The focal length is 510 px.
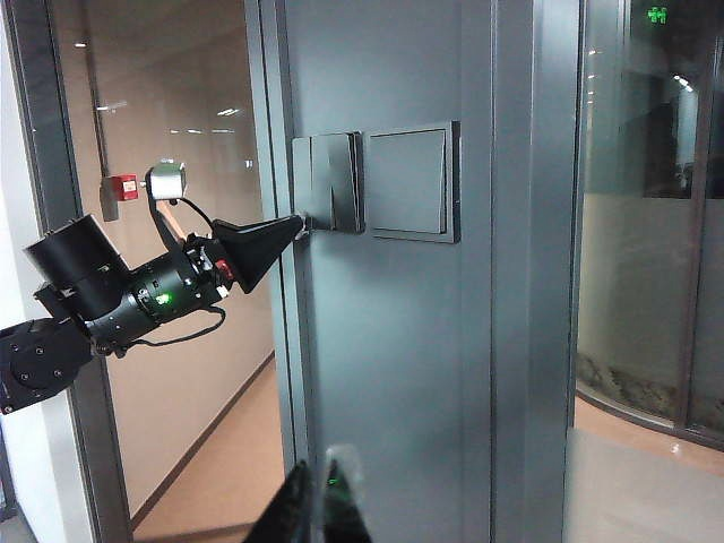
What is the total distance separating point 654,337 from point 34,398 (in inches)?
103.76

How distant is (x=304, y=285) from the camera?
557mm

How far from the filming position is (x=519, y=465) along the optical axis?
394 mm

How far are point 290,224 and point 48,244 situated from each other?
7.79 inches

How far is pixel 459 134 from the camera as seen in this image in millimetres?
383

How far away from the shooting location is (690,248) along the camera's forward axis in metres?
2.28

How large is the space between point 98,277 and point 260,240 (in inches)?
5.39

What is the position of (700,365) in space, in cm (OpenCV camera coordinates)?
(150.2, 43.4, 233.5)

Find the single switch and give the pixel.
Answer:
(411, 182)

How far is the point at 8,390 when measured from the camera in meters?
0.41

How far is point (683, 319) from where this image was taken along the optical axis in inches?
92.61

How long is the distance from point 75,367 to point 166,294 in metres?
0.10

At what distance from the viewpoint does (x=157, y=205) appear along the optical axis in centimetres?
42.8

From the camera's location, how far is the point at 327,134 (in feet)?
1.59

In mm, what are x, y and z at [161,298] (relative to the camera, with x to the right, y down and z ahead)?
(-179, 24, 447)
